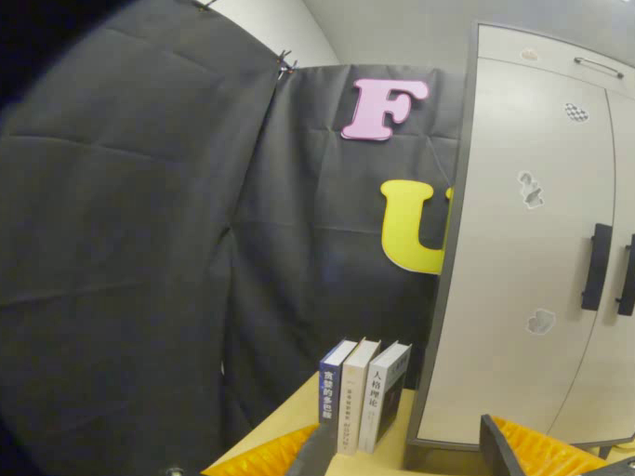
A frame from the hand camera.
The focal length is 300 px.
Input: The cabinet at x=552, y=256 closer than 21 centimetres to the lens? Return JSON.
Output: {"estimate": false}
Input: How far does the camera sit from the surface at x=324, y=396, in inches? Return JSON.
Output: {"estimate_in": 19.8}
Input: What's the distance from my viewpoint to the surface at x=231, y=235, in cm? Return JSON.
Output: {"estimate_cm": 111.1}
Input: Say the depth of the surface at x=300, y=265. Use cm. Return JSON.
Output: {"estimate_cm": 106.3}
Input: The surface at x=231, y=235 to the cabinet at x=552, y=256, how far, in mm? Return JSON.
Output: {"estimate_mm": 1025}
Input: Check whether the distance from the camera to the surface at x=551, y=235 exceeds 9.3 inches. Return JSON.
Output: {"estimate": true}
